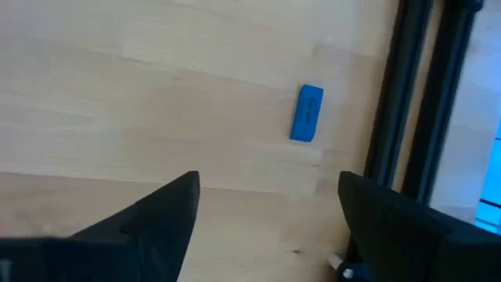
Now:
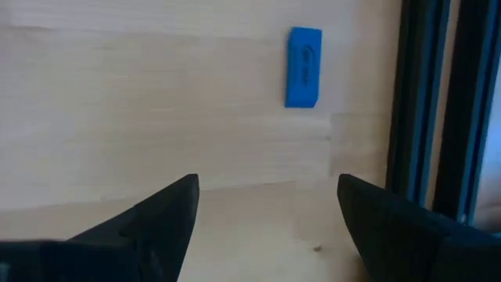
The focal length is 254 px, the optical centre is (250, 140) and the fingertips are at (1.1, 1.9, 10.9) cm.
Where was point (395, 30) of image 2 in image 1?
[377, 97]
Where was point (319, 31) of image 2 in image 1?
[322, 90]
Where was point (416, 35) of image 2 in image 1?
[390, 104]
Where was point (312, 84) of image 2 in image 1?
[312, 125]
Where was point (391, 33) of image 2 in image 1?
[373, 98]
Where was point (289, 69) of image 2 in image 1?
[297, 112]
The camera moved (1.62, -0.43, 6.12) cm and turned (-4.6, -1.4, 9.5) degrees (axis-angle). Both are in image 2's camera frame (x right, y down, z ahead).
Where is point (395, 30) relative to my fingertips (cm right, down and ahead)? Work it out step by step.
Same point in image 1: (377, 97)
Lens distortion: small
Corrected for the turn = (377, 97) rotated by (4.6, 1.4, -9.5) degrees = (377, 53)
Parallax in y = 53 − 30 = 23 px
Pixels from centre = 53 − 140 = -87 px
Depth = (focal length × move down − pixels from centre × move ahead) ÷ parallax = (254 × (-0.43) − (-87) × 6.12) ÷ 23 = (-109.22 − (-532.44)) ÷ 23 = 423.22 ÷ 23 = 18.4 cm
Right of the camera = (x − centre x) × depth ÷ focal length = (395 − 250) × 18.4 ÷ 254 = 10.5 cm
Down from the camera = (y − centre y) × depth ÷ focal length = (30 − 140) × 18.4 ÷ 254 = -8.0 cm
From the fingertips = (right, down, depth) − fingertips = (10.5, -8.0, 18.4) − (1.1, 1.9, 10.9) = (9.4, -9.9, 7.5) cm
Would the fingertips close on that exact spot? no
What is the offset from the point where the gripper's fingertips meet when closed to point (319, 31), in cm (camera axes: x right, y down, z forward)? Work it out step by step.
Same point in image 1: (322, 90)
Lens distortion: small
Corrected for the turn = (322, 90) rotated by (4.6, 1.4, -9.5) degrees = (319, 56)
Parallax in y = 56 − 31 = 25 px
Pixels from centre = 56 − 140 = -84 px
Depth = (focal length × move down − pixels from centre × move ahead) ÷ parallax = (254 × (-0.43) − (-84) × 6.12) ÷ 25 = (-109.22 − (-514.08)) ÷ 25 = 404.86 ÷ 25 = 16.2 cm
Right of the camera = (x − centre x) × depth ÷ focal length = (319 − 250) × 16.2 ÷ 254 = 4.4 cm
Down from the camera = (y − centre y) × depth ÷ focal length = (31 − 140) × 16.2 ÷ 254 = -7.0 cm
From the fingertips = (right, down, depth) − fingertips = (4.4, -7.0, 16.2) − (1.1, 1.9, 10.9) = (3.3, -8.9, 5.3) cm
Would the fingertips close on that exact spot? no
